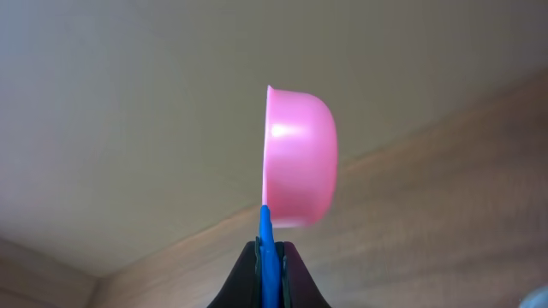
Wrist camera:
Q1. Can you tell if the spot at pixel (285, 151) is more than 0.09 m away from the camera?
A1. Yes.

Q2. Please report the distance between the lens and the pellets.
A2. I can't find the pellets in this picture.

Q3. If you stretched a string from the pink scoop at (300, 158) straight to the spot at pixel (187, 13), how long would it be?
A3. Approx. 0.334 m.

